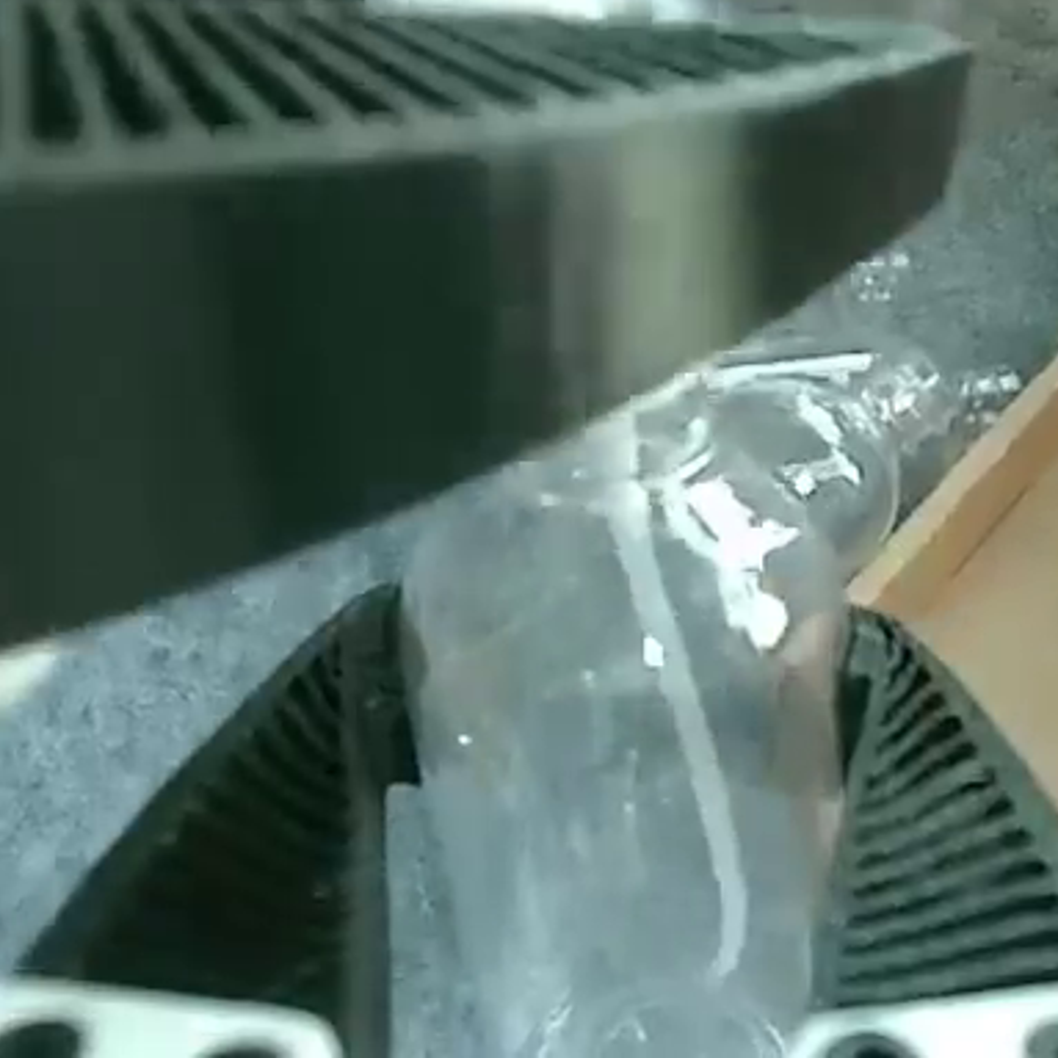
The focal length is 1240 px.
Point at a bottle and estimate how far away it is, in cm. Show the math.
Position in the image: (625, 622)
Opposite edges: (415, 726), (835, 726)
Apparent size = 835 − 415 = 420 px
Physical size ≈ 3.7 cm
Distance from the camera = focal length × physical size / apparent size = 1240 × 3.7 / 420 = 10.9 cm
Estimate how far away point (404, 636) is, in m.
0.109
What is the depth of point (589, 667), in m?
0.103
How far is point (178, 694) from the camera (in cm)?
25.0
